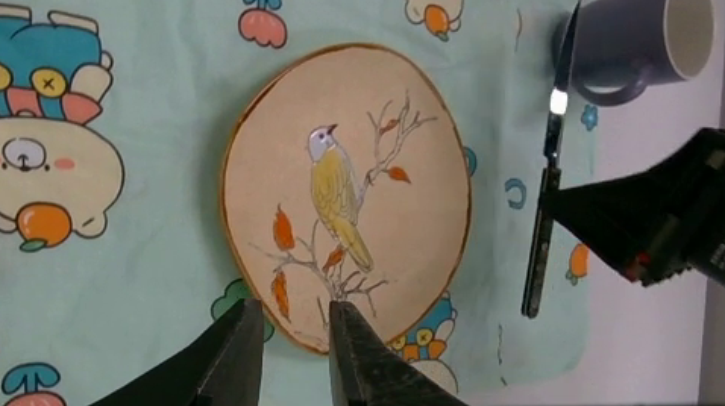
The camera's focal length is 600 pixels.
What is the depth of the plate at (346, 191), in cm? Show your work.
Physical span ≈ 19.4 cm
Edge pixels: (301, 60), (394, 339)
Span in pixels = sqrt((394 - 301)^2 + (339 - 60)^2) = 294 px
Distance = focal length * physical span / span in pixels = 600 * 19.4 / 294 = 39.6 cm
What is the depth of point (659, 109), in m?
0.63
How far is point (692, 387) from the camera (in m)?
0.73
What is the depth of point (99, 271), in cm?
31.6
